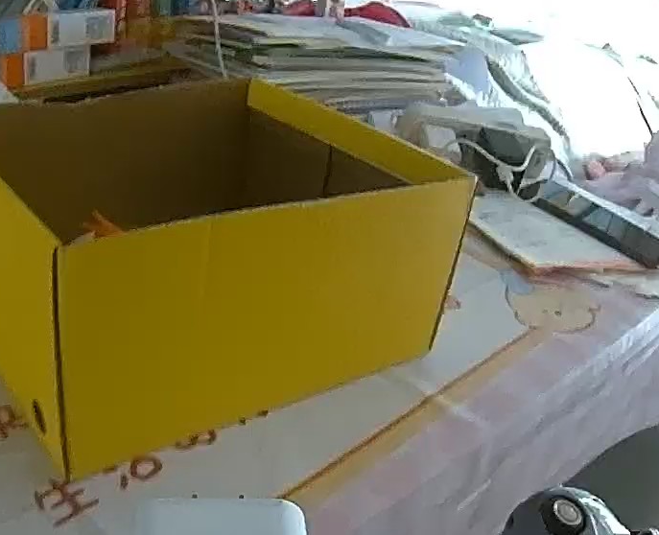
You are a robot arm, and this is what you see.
How far does the spot at pixel (110, 201) lie from the point of view of this shot?
[A] 0.491 meters [B] 0.258 meters
-> [A] 0.491 meters
whats closer to the camera the spot at pixel (303, 324) or the spot at pixel (644, 22)
[A] the spot at pixel (303, 324) [B] the spot at pixel (644, 22)
-> [A] the spot at pixel (303, 324)
distance from camera to the spot at pixel (265, 173)?
[A] 0.538 meters [B] 1.127 meters [C] 0.257 meters
-> [A] 0.538 meters
please estimate depth for the spot at pixel (657, 2)
[A] 0.841 meters [B] 2.785 meters [C] 1.530 meters
-> [B] 2.785 meters
Quick one: depth of the spot at pixel (586, 421)?
[A] 0.272 meters [B] 0.558 meters
-> [B] 0.558 meters
